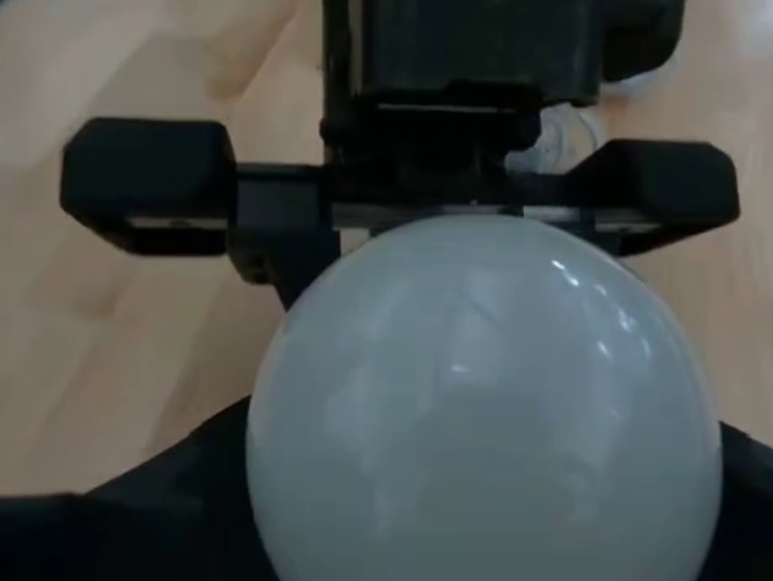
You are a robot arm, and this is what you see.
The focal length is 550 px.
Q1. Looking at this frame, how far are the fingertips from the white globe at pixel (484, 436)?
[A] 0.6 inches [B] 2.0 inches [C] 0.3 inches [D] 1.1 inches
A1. [B] 2.0 inches

